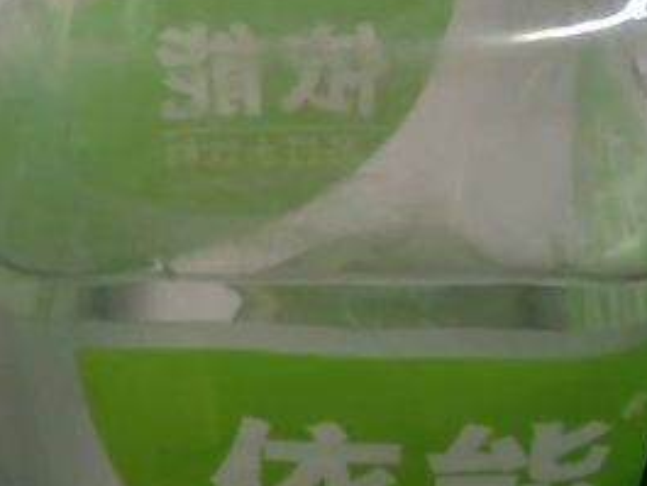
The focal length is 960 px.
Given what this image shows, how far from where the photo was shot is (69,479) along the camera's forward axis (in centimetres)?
7.2

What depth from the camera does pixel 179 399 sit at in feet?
0.214

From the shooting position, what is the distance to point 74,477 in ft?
0.233

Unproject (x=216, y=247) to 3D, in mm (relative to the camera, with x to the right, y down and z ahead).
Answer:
(-7, 0, 62)

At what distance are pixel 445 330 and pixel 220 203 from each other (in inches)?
0.66

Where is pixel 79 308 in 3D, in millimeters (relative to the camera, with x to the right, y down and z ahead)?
(-16, 4, 64)

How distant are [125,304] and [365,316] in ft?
0.052

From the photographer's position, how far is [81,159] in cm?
6.4

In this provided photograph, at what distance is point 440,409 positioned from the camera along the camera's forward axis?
0.065 metres

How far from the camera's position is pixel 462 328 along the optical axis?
63 mm

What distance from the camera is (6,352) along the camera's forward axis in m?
0.069

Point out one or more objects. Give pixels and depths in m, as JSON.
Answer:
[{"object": "green-and-white label", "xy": [333, 289], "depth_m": 0.062}]

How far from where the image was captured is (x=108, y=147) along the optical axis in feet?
0.209
